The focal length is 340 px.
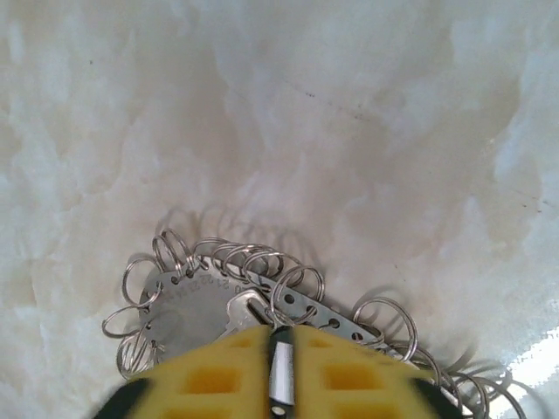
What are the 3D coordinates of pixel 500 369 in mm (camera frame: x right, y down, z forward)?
(72, 51, 111)

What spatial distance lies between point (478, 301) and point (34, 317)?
247 millimetres

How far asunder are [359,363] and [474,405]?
77mm

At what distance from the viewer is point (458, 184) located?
0.10 m

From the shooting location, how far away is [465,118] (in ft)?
0.33

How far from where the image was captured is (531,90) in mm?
92

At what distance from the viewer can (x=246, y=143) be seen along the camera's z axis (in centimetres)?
12.9

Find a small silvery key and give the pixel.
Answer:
[240,310]

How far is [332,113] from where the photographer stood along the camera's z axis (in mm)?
114

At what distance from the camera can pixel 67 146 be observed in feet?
0.56

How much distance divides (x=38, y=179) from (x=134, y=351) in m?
0.11

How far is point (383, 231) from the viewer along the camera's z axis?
0.380 feet

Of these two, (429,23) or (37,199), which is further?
(37,199)

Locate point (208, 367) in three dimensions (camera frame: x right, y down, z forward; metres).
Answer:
(-0.015, 0.031, 0.070)

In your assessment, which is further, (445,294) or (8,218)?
(8,218)

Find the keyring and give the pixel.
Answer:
(180, 314)

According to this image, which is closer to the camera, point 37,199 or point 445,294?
point 445,294

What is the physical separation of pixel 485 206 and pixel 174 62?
0.12 metres

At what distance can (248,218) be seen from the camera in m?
0.14
